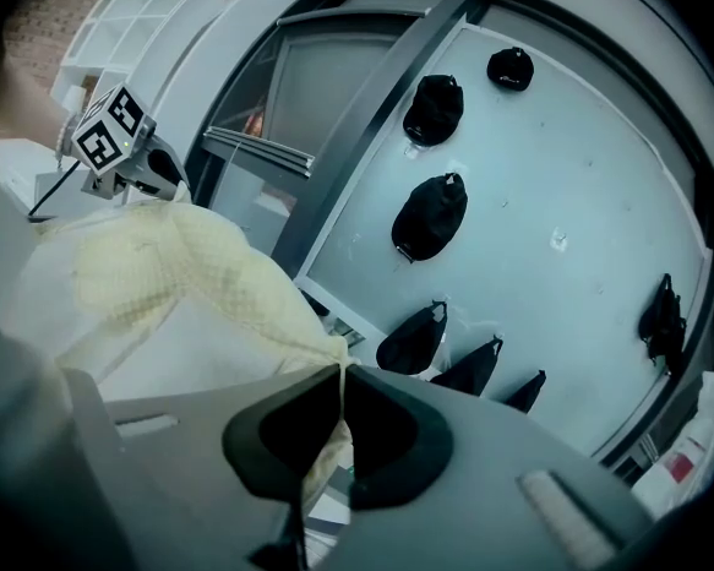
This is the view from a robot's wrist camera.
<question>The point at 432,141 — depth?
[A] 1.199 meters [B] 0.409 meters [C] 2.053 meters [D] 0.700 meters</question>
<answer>B</answer>
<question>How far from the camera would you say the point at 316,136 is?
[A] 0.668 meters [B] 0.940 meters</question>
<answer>A</answer>
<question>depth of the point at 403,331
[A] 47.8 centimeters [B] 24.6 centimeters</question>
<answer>A</answer>
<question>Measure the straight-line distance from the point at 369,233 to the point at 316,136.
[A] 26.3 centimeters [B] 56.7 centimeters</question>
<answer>B</answer>
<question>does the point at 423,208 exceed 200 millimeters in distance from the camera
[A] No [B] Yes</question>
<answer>B</answer>
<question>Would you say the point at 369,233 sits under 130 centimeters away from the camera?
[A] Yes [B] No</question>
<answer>A</answer>
